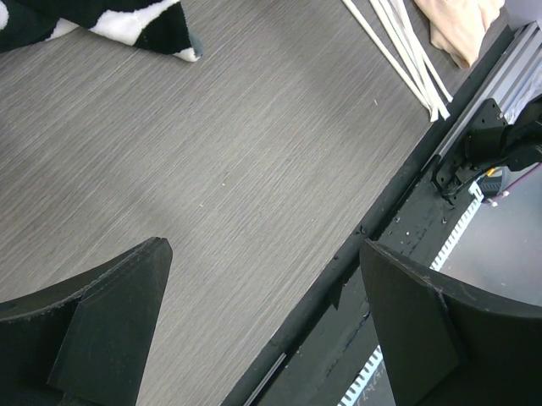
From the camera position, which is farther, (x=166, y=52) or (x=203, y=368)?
(x=203, y=368)

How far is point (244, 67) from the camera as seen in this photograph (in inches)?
15.16

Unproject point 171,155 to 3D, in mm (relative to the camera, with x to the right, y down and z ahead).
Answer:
(-107, -53, 353)

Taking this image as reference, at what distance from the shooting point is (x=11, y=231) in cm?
29.6

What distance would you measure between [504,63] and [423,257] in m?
0.396

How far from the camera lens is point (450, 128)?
549 mm

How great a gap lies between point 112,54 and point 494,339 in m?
0.376

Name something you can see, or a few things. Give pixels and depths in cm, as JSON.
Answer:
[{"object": "table", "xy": [254, 152], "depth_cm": 39.2}]

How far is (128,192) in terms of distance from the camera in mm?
336

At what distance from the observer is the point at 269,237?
402mm

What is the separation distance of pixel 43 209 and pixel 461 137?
22.65 inches

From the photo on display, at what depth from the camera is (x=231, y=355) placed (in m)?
0.384

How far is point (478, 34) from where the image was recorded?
1.687 ft

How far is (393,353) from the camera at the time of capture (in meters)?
0.112

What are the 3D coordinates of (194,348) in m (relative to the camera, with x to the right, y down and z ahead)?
(-0.086, 0.159, 0.366)

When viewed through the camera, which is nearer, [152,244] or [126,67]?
[152,244]

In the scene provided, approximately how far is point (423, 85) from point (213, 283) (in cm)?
42.0

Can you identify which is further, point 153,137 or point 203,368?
point 203,368
